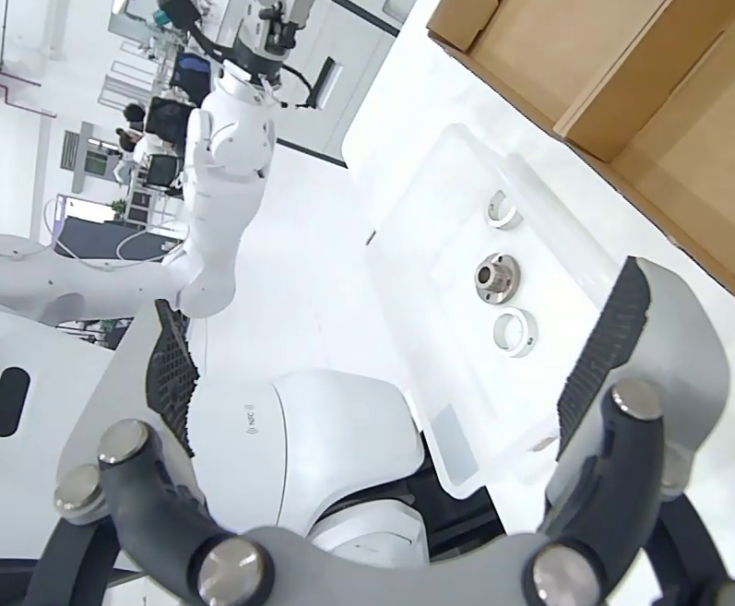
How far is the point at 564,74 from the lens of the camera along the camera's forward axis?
42.9cm

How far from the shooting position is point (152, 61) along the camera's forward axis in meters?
5.150

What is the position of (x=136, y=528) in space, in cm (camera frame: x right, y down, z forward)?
(-3.5, 3.4, 7.0)

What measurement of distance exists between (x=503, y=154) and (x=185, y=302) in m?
0.551

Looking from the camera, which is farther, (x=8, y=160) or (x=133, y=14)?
(x=8, y=160)

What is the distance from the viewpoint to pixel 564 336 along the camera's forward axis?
1.283ft

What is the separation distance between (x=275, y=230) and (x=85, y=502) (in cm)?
381.7

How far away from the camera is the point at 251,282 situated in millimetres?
3971

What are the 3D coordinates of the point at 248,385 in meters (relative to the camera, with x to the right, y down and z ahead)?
(-0.153, 0.101, 0.569)

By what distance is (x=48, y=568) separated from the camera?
2.94 inches

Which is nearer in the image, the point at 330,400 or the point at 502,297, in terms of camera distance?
the point at 502,297

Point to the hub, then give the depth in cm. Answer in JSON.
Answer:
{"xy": [492, 277], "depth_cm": 44.8}

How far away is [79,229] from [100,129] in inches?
102.73

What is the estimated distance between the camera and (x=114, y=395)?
94 millimetres

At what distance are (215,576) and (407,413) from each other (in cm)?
58.2

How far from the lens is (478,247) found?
51.0 centimetres

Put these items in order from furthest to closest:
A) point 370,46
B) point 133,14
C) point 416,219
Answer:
point 133,14 > point 370,46 > point 416,219

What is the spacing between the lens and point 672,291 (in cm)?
8.8
